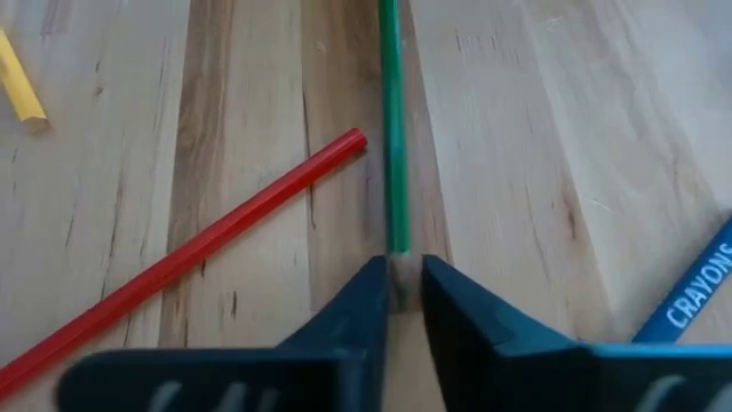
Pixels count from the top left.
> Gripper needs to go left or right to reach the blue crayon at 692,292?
right
